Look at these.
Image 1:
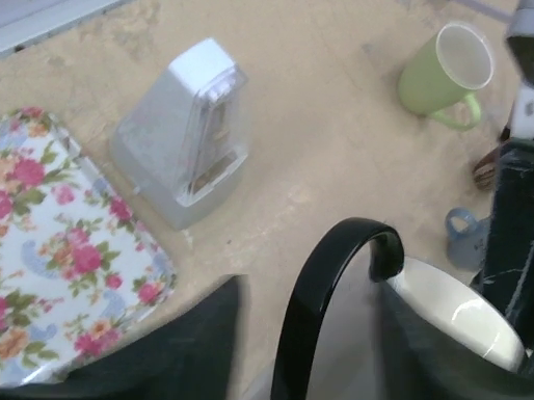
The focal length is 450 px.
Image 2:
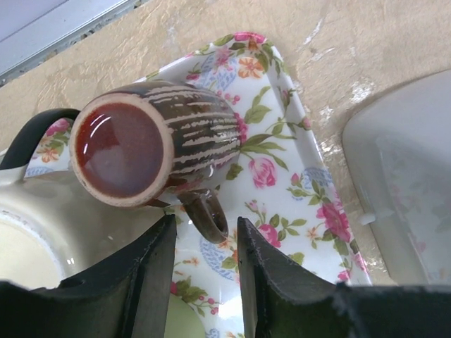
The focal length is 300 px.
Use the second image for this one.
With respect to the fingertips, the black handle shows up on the left side of the frame.
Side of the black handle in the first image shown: right.
